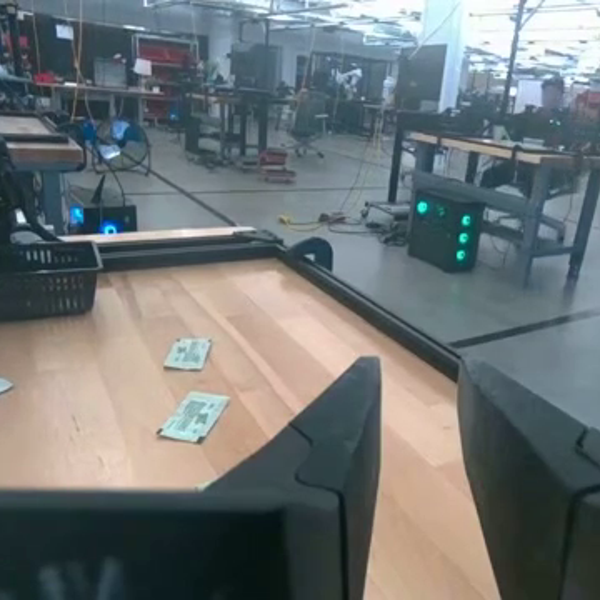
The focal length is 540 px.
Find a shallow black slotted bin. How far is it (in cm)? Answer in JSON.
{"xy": [17, 282], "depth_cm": 52.7}
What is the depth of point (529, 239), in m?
3.33
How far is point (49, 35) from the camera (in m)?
3.65
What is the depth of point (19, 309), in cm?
54.2
